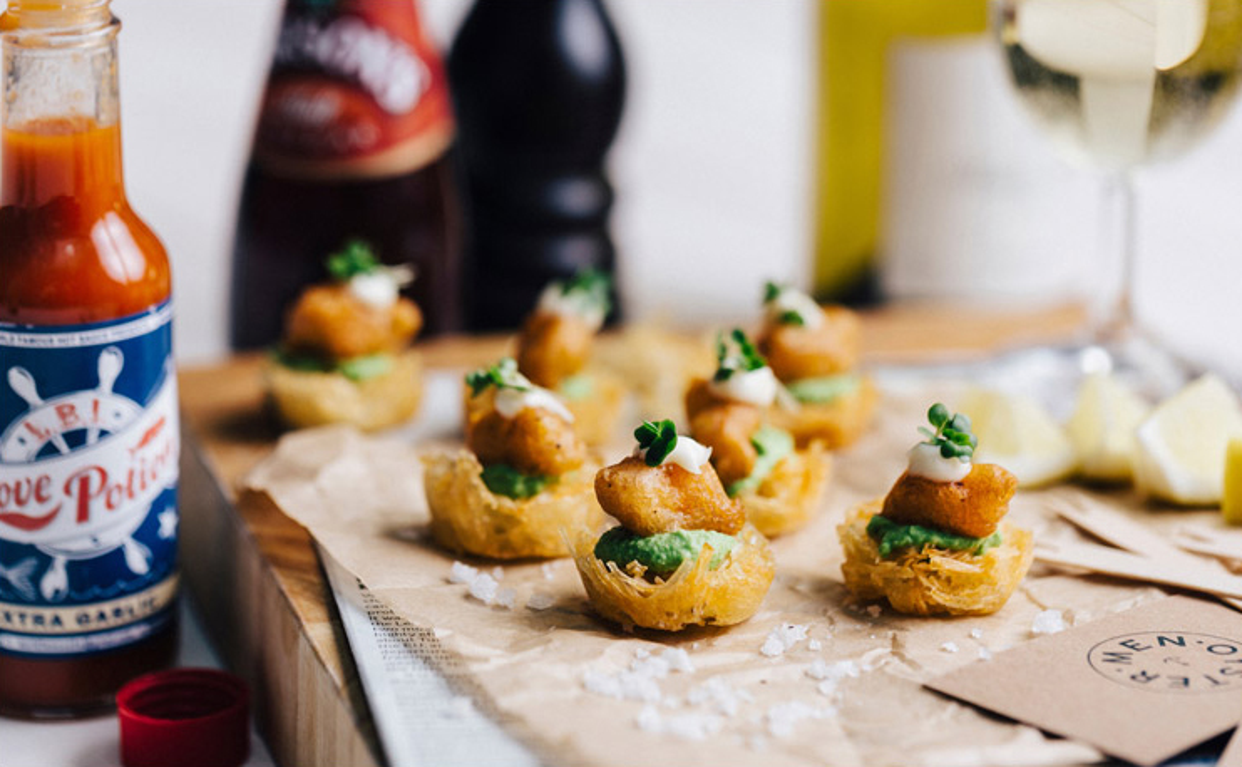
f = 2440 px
Operator: I'm wondering how far the white sauce dollop at [529, 399] is from the lemon wedge at [1018, 437]. [inches] No need to be exact.
Robot: 7 in
Operator: Which object has the greater depth, the spot at pixel [51, 186] or the wine glass stem at [1118, 260]?
Robot: the wine glass stem at [1118, 260]
Operator: Need the camera-distance difference: the lemon wedge at [1018, 437] minus the pastry cup at [680, 586]. [inches] No need to be exact.
Robot: 5 in
Operator: How far off is the white sauce dollop at [529, 399] from whoever took this picture? [inches] No need to be exact.
Robot: 28 in
Operator: depth of the spot at pixel [258, 292]
[inches] No need to be exact.
Robot: 38 in
Operator: distance camera the spot at pixel [407, 66]
[inches] No need to be exact.
Robot: 36 in
